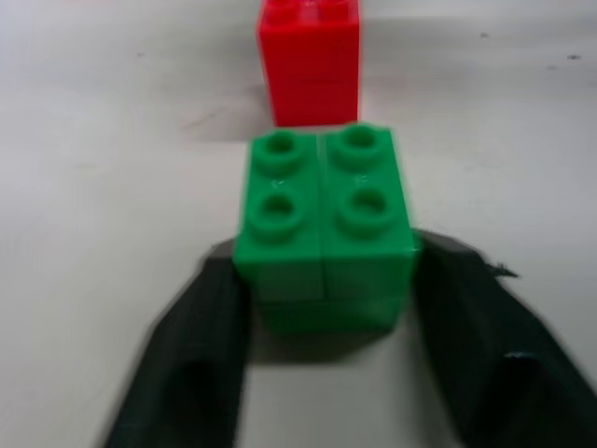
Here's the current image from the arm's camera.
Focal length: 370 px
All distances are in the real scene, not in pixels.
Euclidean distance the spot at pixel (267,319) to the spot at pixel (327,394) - 2.2 cm
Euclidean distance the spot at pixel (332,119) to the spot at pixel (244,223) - 7.1 cm
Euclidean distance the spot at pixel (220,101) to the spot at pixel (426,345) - 11.9 cm
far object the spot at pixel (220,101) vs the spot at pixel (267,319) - The spot at pixel (220,101)
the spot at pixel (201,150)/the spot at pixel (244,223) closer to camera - The spot at pixel (244,223)
